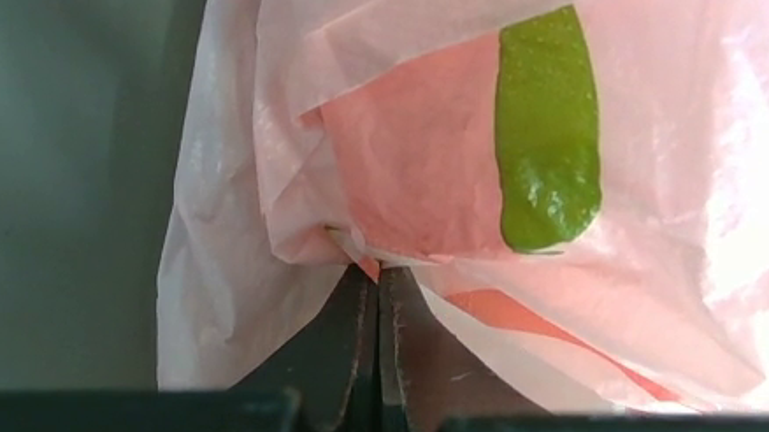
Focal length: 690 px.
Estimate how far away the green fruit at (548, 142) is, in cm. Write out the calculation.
True size: about 5.2 cm
Edge pixels: (541, 16), (554, 249)
Size in pixels = sqrt((554 - 541)^2 + (249 - 16)^2) = 233 px
Distance = focal length * true size / size in pixels = 690 * 5.2 / 233 = 15.4 cm
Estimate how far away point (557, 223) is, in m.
0.15
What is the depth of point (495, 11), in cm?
14.8
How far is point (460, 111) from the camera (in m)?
0.15
